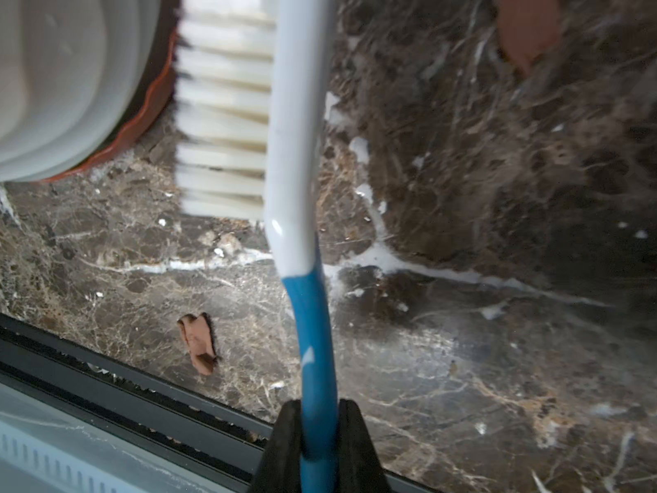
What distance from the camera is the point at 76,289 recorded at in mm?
178

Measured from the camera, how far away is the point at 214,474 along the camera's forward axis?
0.179m

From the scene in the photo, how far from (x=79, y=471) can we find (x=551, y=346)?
32.8 centimetres

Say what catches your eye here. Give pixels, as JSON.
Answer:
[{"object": "brush", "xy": [292, 170]}]

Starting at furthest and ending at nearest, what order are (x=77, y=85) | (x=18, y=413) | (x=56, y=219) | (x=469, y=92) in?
(x=18, y=413) → (x=56, y=219) → (x=469, y=92) → (x=77, y=85)

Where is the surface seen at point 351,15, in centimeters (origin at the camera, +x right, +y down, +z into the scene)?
(1.0, -9.6, 12.7)

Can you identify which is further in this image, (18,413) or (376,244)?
(18,413)

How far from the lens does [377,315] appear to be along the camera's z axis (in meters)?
0.145

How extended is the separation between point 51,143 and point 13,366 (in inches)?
8.18

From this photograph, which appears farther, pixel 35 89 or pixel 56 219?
pixel 56 219

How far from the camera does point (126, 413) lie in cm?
18.6

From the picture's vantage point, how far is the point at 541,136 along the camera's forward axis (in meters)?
0.122

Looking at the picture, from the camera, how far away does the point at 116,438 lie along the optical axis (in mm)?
190

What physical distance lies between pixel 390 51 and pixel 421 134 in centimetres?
3.7

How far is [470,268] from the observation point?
0.134m

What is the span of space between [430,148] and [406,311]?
0.074 meters

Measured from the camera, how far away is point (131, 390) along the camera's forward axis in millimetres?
187

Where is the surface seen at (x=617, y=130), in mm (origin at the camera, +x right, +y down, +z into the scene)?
(116, -43, 117)
